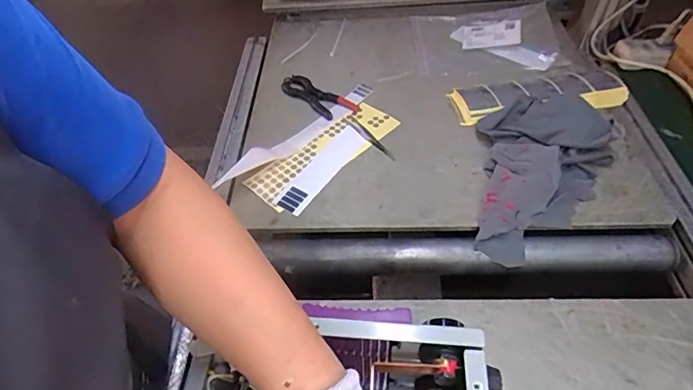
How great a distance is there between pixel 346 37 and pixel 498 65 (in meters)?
0.297

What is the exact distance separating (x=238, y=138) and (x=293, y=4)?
35.8cm

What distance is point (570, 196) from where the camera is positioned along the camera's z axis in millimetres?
649

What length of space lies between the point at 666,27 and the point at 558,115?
0.421 meters

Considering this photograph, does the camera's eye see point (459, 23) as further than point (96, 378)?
Yes

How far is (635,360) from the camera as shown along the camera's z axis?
0.500 metres

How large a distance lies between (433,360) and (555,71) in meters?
0.662

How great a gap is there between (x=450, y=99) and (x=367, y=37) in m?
0.244

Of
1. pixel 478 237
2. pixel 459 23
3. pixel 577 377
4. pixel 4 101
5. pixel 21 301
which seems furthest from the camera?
pixel 459 23

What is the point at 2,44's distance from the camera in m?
0.227

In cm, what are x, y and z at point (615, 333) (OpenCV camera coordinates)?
(29.5, 15.2, 52.0)

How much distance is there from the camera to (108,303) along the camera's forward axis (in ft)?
0.828

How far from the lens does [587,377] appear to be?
0.490 metres

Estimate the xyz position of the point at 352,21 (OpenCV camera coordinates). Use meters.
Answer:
(0.013, -0.356, 0.977)

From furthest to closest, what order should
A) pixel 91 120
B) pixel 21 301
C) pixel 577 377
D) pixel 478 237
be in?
pixel 478 237 > pixel 577 377 > pixel 91 120 > pixel 21 301

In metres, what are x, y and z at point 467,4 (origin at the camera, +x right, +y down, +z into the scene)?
(0.247, -0.390, 0.972)

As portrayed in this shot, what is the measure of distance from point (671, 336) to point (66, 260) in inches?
23.00

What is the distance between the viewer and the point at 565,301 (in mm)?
545

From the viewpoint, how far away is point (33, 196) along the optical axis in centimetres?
22.8

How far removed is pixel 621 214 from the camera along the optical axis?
631 mm

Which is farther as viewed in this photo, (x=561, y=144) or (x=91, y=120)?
(x=561, y=144)

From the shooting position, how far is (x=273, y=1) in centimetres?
96.0

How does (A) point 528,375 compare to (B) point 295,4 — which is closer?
(A) point 528,375
